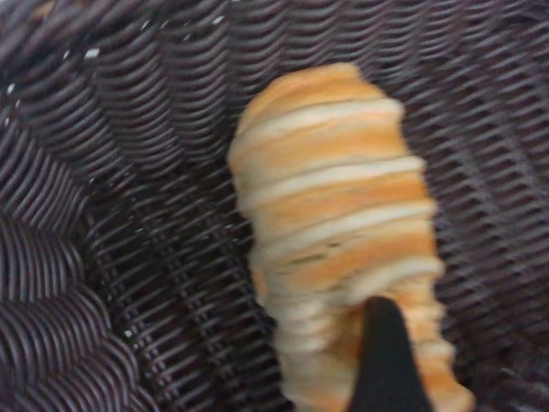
Input: Calculate the distance from pixel [151, 309] to the long bread located at [335, 232]. Answer in meters. Tell me briefly.
Output: The distance separating pixel [151, 309] and the long bread located at [335, 232] is roughly 0.096 m.
Input: how far is the black basket located at [95, 214] from pixel [347, 154] in real life
Answer in meters. Tell me briefly.
Output: Between pixel [347, 154] and the black basket located at [95, 214], the distance is 0.110 m.
Input: Give me the depth of the long bread located at [335, 232]. Answer in meters. Tell me briefly.
Output: The distance from the camera to the long bread located at [335, 232] is 0.162 m.
Input: i need the depth for the black basket located at [95, 214]
Answer in meters. Tell me briefly.
Output: The distance from the camera to the black basket located at [95, 214] is 0.224 m.
